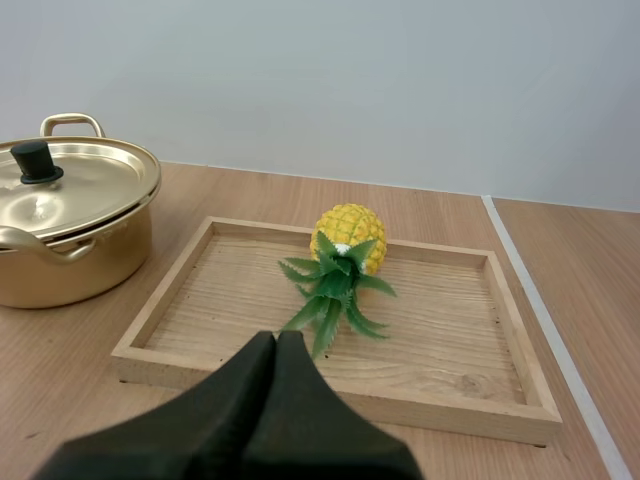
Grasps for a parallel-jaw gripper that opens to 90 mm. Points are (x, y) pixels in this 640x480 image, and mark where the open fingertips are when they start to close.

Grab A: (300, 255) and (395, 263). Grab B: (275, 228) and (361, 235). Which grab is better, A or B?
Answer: A

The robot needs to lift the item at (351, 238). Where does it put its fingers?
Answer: [[271, 261], [392, 265]]

